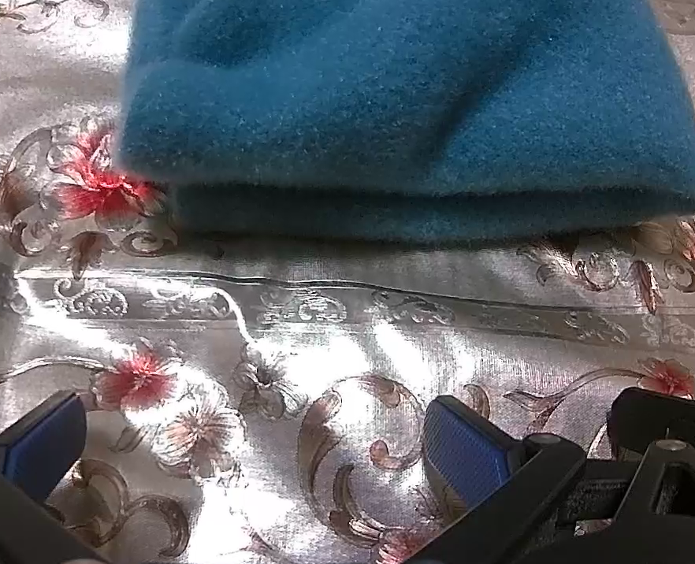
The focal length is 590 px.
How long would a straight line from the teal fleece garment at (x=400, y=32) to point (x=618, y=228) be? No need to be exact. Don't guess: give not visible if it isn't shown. The teal fleece garment at (x=400, y=32) and point (x=618, y=228) sit about 12cm from each other.
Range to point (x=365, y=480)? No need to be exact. Relative to the camera, point (x=365, y=480) sits at a depth of 16cm.
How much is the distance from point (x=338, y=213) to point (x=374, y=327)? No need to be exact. The estimated distance from point (x=374, y=327) to point (x=338, y=213) is 4cm.
